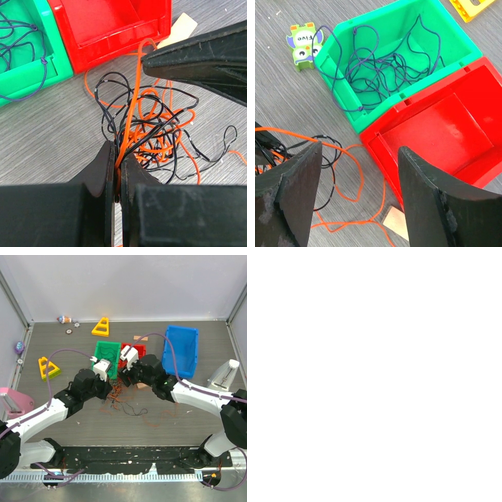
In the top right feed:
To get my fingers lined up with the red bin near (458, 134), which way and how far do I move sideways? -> 0.140 m right
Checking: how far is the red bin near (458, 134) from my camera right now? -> 0.322 m
